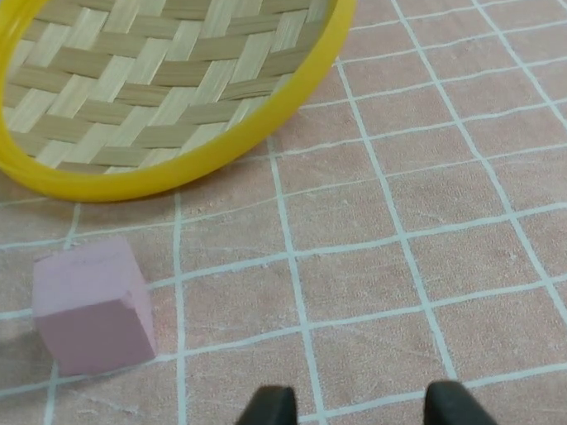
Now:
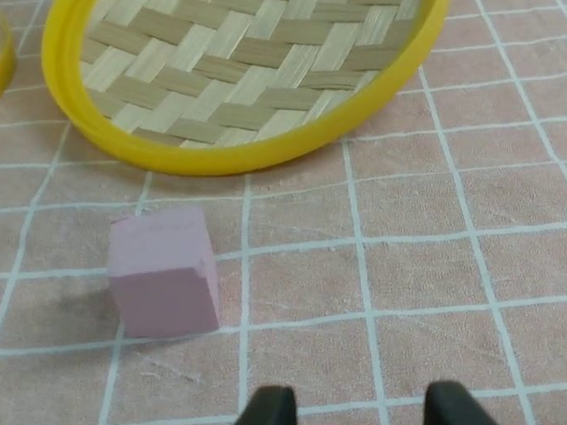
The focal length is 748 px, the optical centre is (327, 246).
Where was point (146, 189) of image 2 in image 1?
[75, 224]
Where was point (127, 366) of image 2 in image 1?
[63, 406]
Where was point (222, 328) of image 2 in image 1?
[159, 357]
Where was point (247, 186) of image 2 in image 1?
[177, 211]
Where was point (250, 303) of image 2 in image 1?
[185, 328]
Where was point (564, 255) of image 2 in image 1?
[491, 250]
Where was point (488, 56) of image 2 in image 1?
[409, 61]
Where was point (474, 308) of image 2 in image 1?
[408, 310]
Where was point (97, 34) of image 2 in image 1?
[18, 78]
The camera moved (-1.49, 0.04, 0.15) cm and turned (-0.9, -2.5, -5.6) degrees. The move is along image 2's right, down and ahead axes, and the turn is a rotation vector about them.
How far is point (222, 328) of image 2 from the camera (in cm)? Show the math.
Match in image 1: (159, 357)
Lens distortion: small
With the camera's turn undone = (159, 357) rotated by (0.9, 2.5, 5.6) degrees = (184, 329)
Shift in x = 184 - 222 = -38 px
Pixels from centre = 184 - 327 = -143 px
Depth = (focal length · move right - pixels from centre · move ahead) / shift = (748 · (-1.49) - (-143) · 0.15) / (-38) = (-1114.52 - (-21.45)) / (-38) = -1093.07 / (-38) = 28.8 cm
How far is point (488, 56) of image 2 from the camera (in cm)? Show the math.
Match in image 1: (409, 61)
Lens distortion: small
With the camera's turn undone = (409, 61) rotated by (0.9, 2.5, 5.6) degrees = (461, 58)
Shift in x = 461 - 488 = -27 px
Pixels from centre = 461 - 327 = 134 px
Depth = (focal length · move right - pixels from centre · move ahead) / shift = (748 · (-1.49) - 134 · 0.15) / (-27) = (-1114.52 - 20.1) / (-27) = -1134.62 / (-27) = 42.0 cm
